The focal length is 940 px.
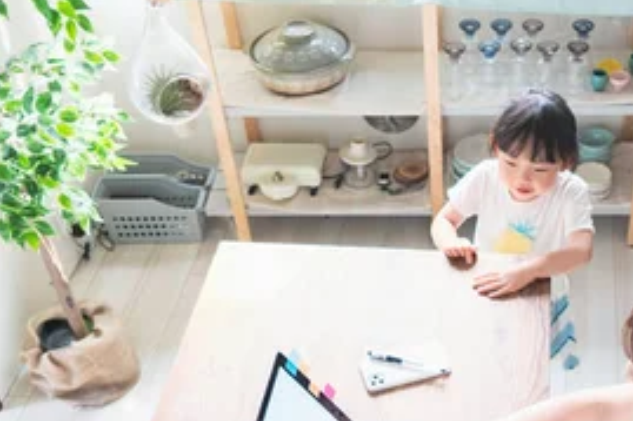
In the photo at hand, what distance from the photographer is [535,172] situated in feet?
5.95

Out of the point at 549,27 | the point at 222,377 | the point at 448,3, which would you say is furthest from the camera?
the point at 549,27

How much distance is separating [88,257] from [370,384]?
1828 mm

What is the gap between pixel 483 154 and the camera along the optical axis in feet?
9.68

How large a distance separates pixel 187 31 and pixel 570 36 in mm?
1175

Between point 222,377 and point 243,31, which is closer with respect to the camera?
point 222,377

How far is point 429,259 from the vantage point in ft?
5.86

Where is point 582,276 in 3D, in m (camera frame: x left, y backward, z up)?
(-0.81, -2.80, -0.20)

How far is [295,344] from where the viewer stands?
1633 mm

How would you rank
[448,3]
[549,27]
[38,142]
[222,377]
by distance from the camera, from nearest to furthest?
[222,377]
[38,142]
[448,3]
[549,27]

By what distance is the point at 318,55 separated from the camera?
277 cm

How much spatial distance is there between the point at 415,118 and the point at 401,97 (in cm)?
29

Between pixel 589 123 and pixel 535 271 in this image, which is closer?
pixel 535 271

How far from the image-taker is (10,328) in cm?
273

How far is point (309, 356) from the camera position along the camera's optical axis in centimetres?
160

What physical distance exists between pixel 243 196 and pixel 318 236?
0.98ft

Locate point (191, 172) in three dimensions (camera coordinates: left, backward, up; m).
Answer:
(0.41, -3.25, 0.12)

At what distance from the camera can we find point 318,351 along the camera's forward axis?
1.61 meters

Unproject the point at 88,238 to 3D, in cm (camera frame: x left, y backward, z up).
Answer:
(73, -317, -10)

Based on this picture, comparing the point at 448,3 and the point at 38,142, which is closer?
the point at 38,142

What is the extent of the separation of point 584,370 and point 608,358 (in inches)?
3.2

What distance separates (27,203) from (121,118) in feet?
0.97

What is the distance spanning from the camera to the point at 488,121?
10.1ft
